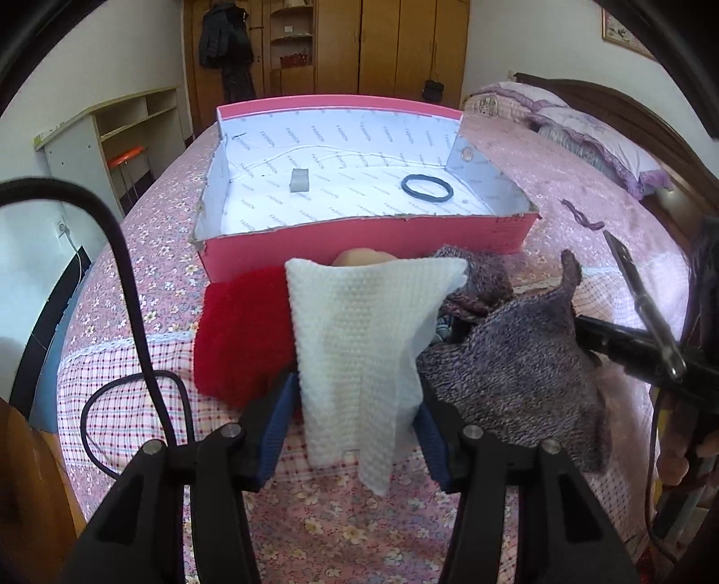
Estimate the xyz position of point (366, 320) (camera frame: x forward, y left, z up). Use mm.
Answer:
(114, -7, -6)

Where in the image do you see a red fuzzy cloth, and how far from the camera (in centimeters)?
(243, 333), 13.4 centimeters

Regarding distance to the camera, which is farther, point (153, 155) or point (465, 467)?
point (153, 155)

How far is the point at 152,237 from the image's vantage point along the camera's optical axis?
0.224 m

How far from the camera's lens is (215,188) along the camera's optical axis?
0.674 feet

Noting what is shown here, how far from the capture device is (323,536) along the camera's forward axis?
0.338 feet

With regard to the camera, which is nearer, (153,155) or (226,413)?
(226,413)

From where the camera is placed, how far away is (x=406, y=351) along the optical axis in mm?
100

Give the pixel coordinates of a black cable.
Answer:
(135, 315)

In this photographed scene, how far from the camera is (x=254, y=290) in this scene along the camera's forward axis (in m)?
0.145

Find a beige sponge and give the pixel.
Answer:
(360, 257)

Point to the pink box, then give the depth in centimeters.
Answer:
[360,234], 17.1 centimeters

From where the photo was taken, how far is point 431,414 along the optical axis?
85 millimetres

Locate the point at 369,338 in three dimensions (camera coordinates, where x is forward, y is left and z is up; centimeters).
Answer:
(11.2, -0.9, -1.3)

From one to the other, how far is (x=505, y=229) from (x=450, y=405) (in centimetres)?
17.9

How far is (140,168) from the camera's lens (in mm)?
1487

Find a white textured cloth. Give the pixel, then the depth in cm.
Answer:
(360, 342), 11.4 cm

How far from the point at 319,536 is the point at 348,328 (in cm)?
10.9

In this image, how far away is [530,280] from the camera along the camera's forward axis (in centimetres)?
22.0

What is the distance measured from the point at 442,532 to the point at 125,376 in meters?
0.226

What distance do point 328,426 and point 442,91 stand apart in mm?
3086

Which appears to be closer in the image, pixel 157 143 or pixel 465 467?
pixel 465 467
